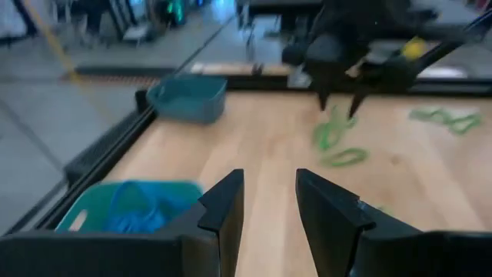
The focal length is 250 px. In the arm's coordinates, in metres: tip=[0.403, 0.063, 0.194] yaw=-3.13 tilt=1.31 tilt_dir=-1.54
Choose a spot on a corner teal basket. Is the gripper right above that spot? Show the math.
Corner teal basket: at (93, 202)
Where the gripper would land: below the picture
Offset right in the picture ≈ -0.215 m
Offset up in the picture ≈ 0.129 m
Picture right, in the arm's axes = (cos(yaw), sin(yaw)) = (cos(-3.13), sin(-3.13)) = (-1.000, -0.012)
Picture up, in the arm's axes = (-sin(yaw), cos(yaw)) = (0.012, -1.000)
Move = offset right × picture right + offset up × picture up = -0.215 × (-1.000, -0.012) + 0.129 × (0.012, -1.000) = (0.217, -0.126) m
Goal = tip + move = (0.403, 0.063) + (0.217, -0.126) = (0.620, -0.063) m
Length of the move = √(0.217² + (-0.126)²) = 0.251 m
Lined up (within 0.02 m)? 0.251 ≥ 0.02, so no
